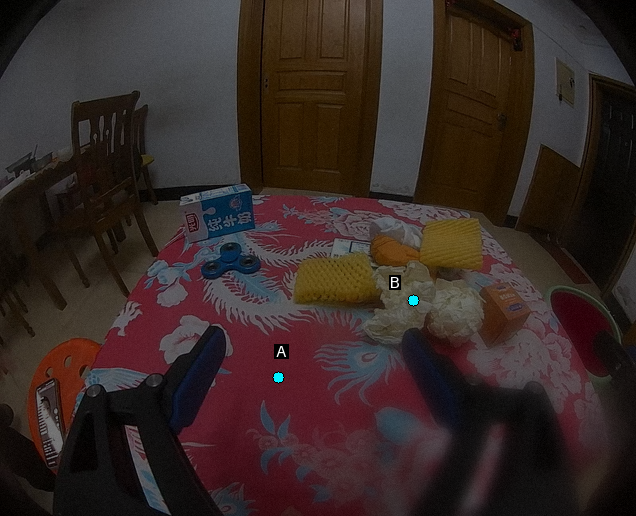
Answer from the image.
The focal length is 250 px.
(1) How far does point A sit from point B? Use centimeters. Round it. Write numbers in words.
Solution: Thirteen centimetres
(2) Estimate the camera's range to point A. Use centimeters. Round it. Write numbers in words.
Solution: Eighteen centimetres
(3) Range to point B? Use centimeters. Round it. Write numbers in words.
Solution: Nineteen centimetres
